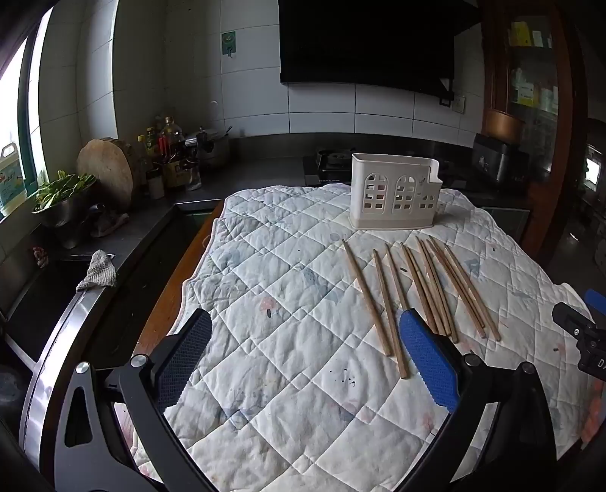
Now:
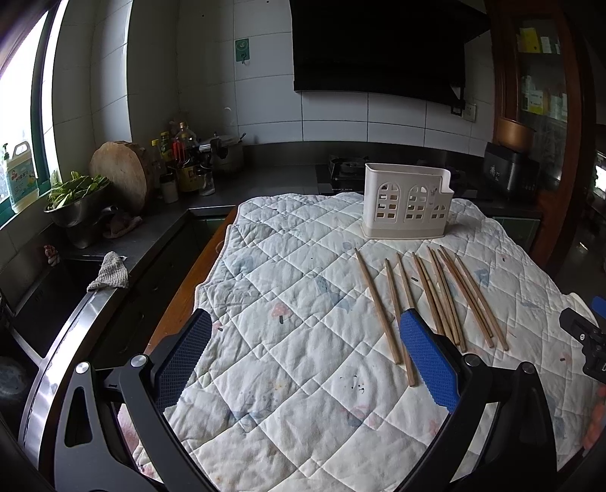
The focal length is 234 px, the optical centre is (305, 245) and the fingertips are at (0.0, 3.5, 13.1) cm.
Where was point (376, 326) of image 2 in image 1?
[365, 318]
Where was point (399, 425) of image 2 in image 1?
[392, 418]
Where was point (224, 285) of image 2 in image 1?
[211, 280]
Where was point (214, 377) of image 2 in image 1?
[203, 374]
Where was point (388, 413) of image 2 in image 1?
[380, 406]
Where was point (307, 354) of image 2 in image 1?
[296, 348]
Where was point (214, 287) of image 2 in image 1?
[201, 282]
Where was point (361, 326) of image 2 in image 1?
[350, 318]
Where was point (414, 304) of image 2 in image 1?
[403, 295]
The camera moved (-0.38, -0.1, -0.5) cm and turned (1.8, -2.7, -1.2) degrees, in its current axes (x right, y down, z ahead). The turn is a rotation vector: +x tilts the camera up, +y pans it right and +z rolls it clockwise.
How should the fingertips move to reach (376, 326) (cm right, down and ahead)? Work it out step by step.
Match in image 1: (365, 318)
Lens distortion: small
Corrected for the turn = (365, 318) rotated by (-1.8, 2.7, 1.2) degrees = (376, 329)
Disparity in y = 329 − 326 = 3 px, too small to triangulate
Depth ≈ 28.3 cm
Right of the camera ≈ 9.3 cm
Down from the camera ≈ 10.6 cm
From the fingertips = (right, down, depth) − fingertips = (9.3, 10.6, 28.3) − (0.0, 3.5, 13.1) = (9.3, 7.1, 15.2) cm
Between the fingers? no
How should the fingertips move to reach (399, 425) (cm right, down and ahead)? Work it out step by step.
Match in image 1: (392, 418)
Lens distortion: too large to triangulate
Depth ≈ 16.7 cm
Right of the camera ≈ 9.4 cm
Down from the camera ≈ 18.0 cm
From the fingertips = (right, down, depth) − fingertips = (9.4, 18.0, 16.7) − (0.0, 3.5, 13.1) = (9.4, 14.5, 3.6) cm
Between the fingers? no
